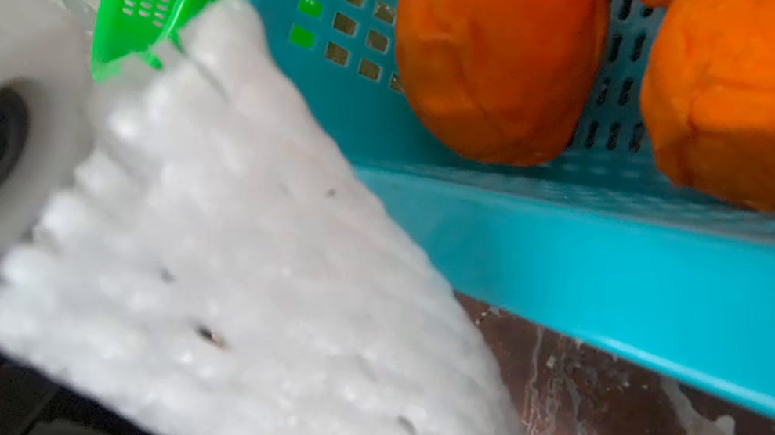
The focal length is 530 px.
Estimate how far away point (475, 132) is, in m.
0.174
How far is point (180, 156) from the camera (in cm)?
6.6
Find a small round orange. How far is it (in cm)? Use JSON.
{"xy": [504, 4], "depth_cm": 15.1}
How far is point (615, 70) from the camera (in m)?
0.192
